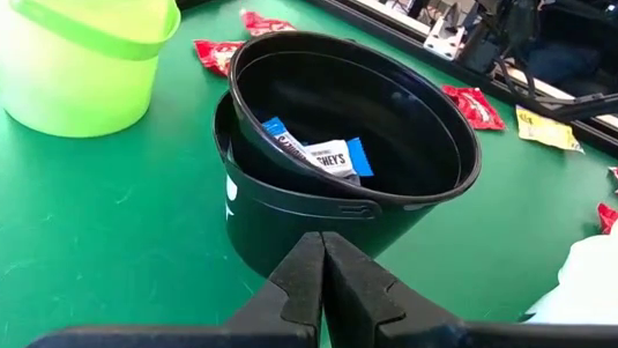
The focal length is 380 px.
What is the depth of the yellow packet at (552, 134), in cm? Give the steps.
Physical size ≈ 8.8 cm
Edges: (517, 121), (579, 145)
Apparent size = sqrt((579 - 517)^2 + (145 - 121)^2) = 66 px
Depth = focal length * physical size / apparent size = 380 * 8.8 / 66 = 50.7 cm
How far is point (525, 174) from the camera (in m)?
0.429
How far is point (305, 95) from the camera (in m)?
0.273
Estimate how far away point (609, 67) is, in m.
1.532
